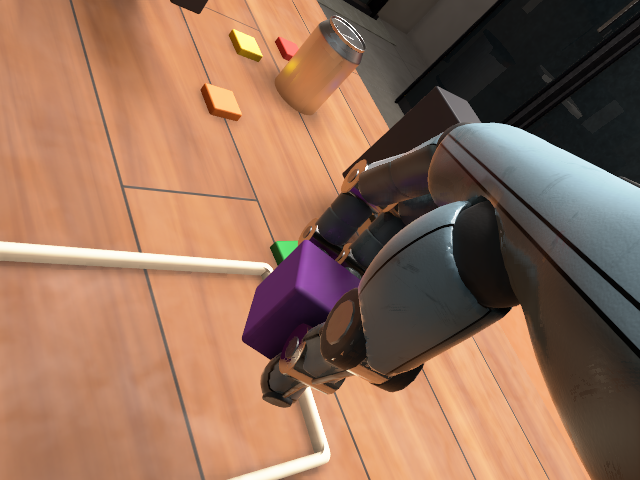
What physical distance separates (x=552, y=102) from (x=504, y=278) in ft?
10.041

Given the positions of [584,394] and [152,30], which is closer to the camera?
[584,394]

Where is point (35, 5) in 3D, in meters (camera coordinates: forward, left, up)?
(0.402, 0.238, 0.196)

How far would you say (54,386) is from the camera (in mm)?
255

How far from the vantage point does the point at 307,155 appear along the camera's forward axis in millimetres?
559

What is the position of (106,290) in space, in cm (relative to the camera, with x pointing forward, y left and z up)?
(30.4, 13.5, -3.2)

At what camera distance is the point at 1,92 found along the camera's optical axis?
13.13 inches

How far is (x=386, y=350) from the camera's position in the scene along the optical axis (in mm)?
123

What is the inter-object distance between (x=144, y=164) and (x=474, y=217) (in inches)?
13.10

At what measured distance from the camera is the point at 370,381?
0.452 feet

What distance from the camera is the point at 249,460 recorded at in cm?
30.4

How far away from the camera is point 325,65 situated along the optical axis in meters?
0.558

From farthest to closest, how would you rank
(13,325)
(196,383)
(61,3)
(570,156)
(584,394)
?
(61,3)
(196,383)
(13,325)
(570,156)
(584,394)

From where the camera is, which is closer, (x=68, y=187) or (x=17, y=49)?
(x=68, y=187)

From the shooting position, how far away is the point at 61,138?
345mm

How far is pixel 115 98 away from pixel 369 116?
1.414 feet

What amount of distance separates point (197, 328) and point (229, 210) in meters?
0.123

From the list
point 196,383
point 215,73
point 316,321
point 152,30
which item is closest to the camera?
point 316,321

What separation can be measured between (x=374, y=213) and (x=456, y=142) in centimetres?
7.4

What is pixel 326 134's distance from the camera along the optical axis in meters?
0.619

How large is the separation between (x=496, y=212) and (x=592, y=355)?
1.70 inches

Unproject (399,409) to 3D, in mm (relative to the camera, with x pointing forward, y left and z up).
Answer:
(422, -70, -149)
